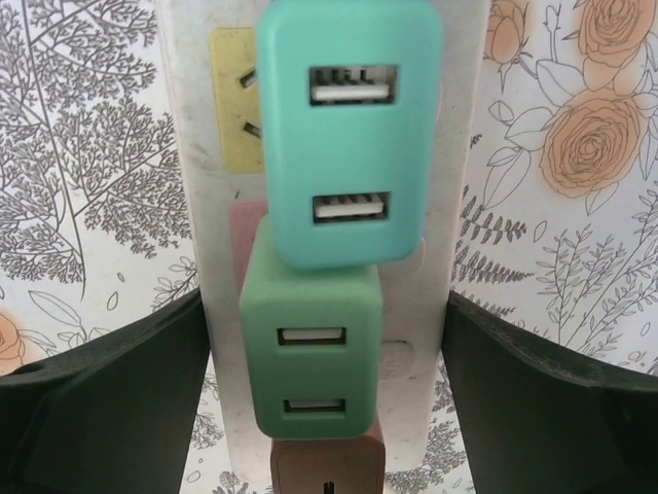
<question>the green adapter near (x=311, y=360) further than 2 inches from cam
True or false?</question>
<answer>true</answer>
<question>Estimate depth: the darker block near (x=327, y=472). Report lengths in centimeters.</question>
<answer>10.4</answer>
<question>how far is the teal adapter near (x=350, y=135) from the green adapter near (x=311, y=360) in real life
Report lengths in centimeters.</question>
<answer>4.4</answer>
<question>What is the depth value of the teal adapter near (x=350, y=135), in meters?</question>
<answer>0.062</answer>
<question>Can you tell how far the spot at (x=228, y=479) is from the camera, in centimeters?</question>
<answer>20.3</answer>
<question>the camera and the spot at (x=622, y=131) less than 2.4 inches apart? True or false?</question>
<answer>false</answer>
